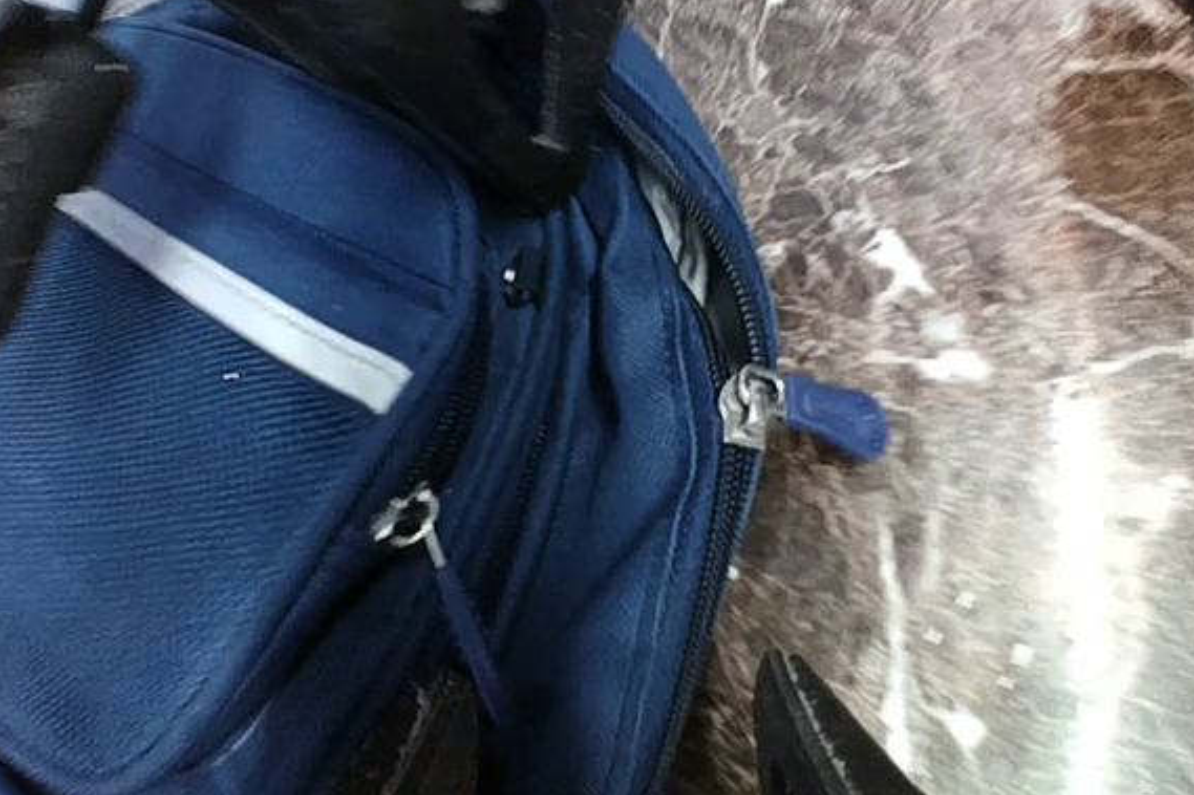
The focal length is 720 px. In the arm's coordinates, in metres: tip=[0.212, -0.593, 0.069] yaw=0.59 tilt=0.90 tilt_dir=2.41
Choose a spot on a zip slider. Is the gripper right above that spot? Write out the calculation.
Zip slider: at (748, 403)
Going straight down, the gripper lands at: (659, 682)
Error right in the picture: about 0.019 m
Error up in the picture: about 0.048 m
Picture right, in the arm's axes = (cos(yaw), sin(yaw)) = (cos(0.59), sin(0.59)) = (0.831, 0.556)
Picture up, in the arm's axes = (-sin(yaw), cos(yaw)) = (-0.556, 0.831)
Move = error right * picture right + error up * picture up = 0.019 * (0.831, 0.556) + 0.048 * (-0.556, 0.831) = (-0.011, 0.050) m
Goal = tip + move = (0.212, -0.593) + (-0.011, 0.050) = (0.201, -0.543) m
Length of the move = sqrt((-0.011)^2 + 0.050^2) = 0.051 m
Lined up (within 0.02 m)? 0.051 >= 0.02, so no
